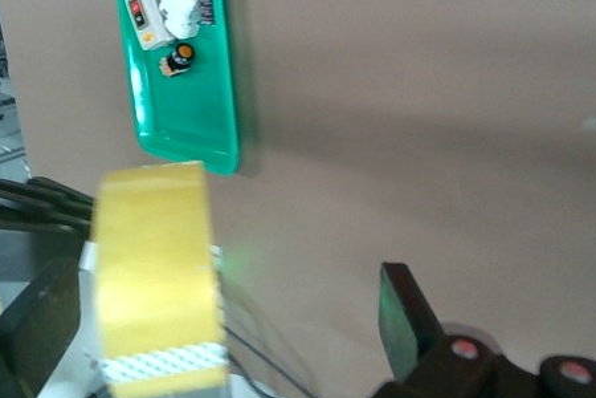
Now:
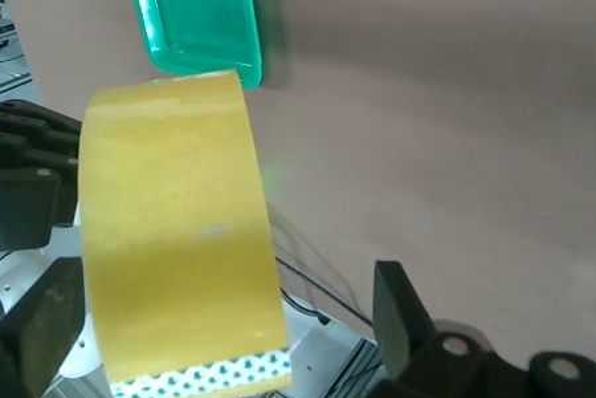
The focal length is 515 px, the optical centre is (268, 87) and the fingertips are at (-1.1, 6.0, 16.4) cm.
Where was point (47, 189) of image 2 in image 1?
[68, 239]
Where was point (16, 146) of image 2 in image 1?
[45, 209]
